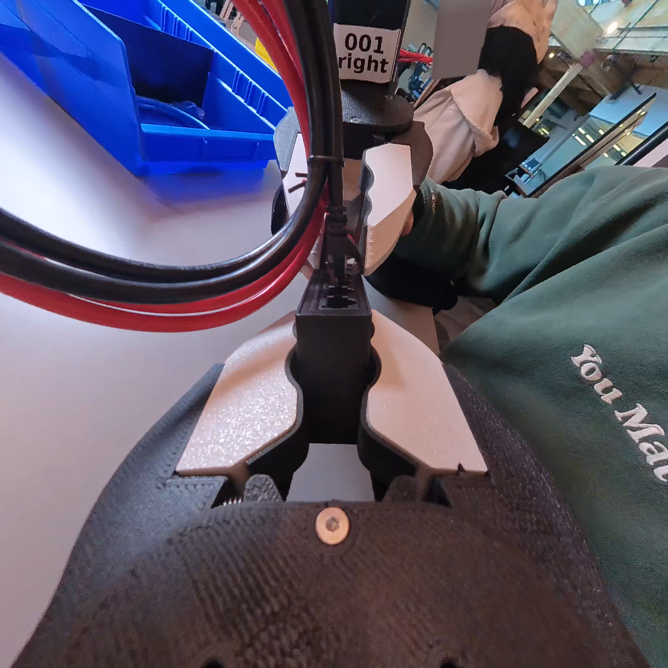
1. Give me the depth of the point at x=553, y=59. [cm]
Roughly 481.3 cm.
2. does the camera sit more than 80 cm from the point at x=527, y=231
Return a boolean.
False
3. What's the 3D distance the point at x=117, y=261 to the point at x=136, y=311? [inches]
Roughly 0.6 in.
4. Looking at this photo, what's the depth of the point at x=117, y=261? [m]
Roughly 0.075 m.
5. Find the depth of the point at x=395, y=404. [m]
Roughly 0.079 m.
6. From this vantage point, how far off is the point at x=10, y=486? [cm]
Roughly 12.3 cm.
